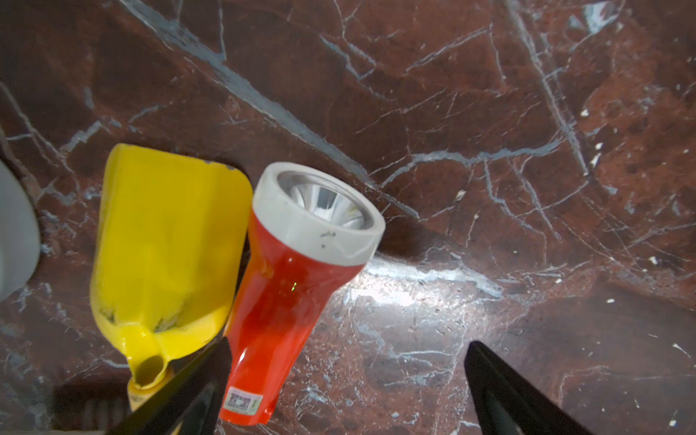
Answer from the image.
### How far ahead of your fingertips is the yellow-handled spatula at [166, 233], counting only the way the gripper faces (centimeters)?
The yellow-handled spatula at [166, 233]: 2.8 cm.

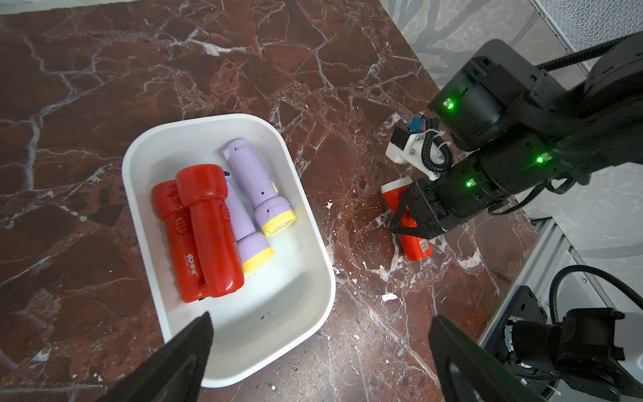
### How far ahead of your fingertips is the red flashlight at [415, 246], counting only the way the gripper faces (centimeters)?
The red flashlight at [415, 246]: 21.1 cm.

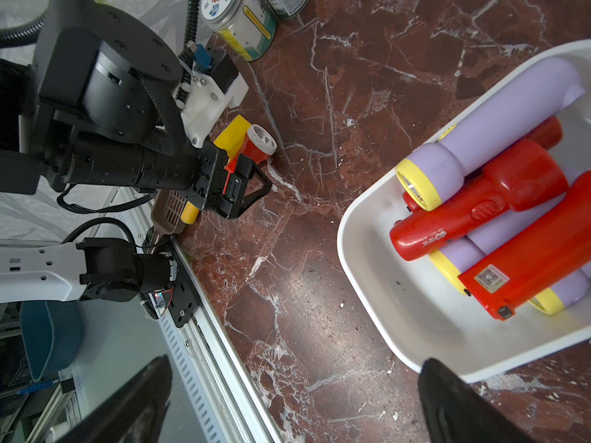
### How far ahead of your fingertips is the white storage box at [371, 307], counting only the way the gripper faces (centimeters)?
The white storage box at [371, 307]: 11.3 cm.

